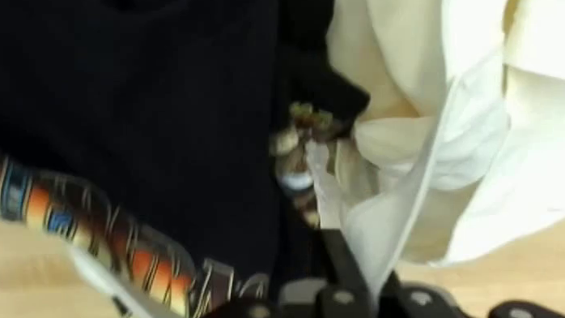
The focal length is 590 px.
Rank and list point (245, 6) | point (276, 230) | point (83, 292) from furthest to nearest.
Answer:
point (83, 292) > point (276, 230) > point (245, 6)

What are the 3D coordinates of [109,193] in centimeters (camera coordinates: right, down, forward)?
(-8.0, 1.6, 26.9)

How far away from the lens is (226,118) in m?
0.25

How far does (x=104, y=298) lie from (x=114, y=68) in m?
0.20

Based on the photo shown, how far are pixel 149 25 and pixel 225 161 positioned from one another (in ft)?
0.21

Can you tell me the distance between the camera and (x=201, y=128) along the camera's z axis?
9.78 inches

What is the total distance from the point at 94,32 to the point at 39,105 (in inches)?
1.75

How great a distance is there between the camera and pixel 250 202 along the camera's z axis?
0.26 m

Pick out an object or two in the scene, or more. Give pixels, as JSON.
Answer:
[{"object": "pale strip", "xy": [117, 289]}]

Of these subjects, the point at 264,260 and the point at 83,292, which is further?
the point at 83,292

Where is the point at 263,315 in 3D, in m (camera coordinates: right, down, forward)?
(-0.004, 0.031, 0.116)

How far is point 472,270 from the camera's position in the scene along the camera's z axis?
0.41 meters

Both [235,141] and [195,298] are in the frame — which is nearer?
[235,141]

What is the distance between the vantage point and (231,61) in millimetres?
242

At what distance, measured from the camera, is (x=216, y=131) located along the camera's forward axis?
24.9cm

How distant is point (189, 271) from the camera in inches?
10.75

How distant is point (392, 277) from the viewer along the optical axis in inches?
5.59
